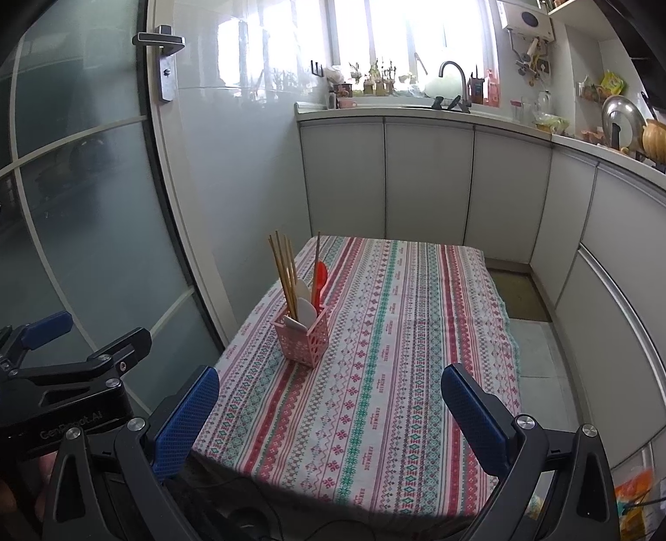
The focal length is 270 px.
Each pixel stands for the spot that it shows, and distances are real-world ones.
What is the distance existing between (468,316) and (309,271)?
455 mm

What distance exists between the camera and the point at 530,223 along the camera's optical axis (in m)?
1.056

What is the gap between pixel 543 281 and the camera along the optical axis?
98.5cm

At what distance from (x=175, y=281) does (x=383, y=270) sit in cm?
54.5

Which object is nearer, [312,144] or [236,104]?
[236,104]

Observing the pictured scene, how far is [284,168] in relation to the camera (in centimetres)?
110.0

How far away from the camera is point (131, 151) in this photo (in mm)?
323

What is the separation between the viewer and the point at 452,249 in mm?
834

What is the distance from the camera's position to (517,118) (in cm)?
117.3

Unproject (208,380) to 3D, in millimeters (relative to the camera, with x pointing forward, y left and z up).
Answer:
(100, 54, -47)

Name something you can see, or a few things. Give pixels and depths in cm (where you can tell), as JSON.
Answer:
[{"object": "handle", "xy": [163, 59]}, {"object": "sink tap", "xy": [465, 88], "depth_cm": 112.9}, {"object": "patterned tablecloth", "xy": [394, 353], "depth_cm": 49.8}, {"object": "pink lattice utensil holder", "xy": [304, 338], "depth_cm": 43.6}, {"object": "red spoon", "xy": [321, 275], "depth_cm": 47.2}]

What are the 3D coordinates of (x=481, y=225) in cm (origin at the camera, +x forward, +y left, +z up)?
(115.7, -73.0, 23.2)

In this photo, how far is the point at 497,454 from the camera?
0.058 metres

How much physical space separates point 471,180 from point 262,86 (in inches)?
38.36

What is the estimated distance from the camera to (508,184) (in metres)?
1.006

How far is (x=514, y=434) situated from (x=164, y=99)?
1.918ft

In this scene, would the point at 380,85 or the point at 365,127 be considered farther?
the point at 380,85

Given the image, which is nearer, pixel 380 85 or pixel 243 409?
pixel 243 409
